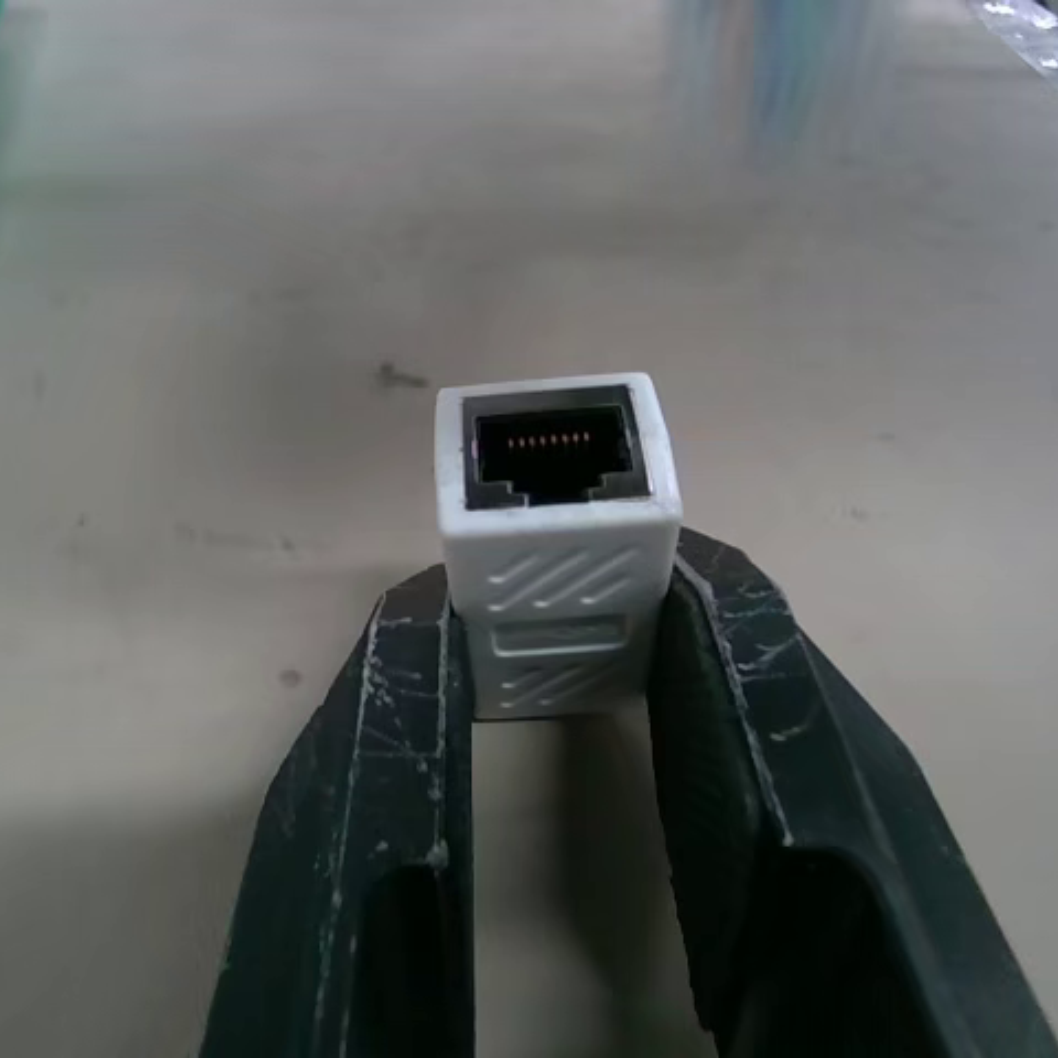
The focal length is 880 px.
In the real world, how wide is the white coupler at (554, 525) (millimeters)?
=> 20mm
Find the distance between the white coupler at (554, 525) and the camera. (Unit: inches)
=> 2.9in
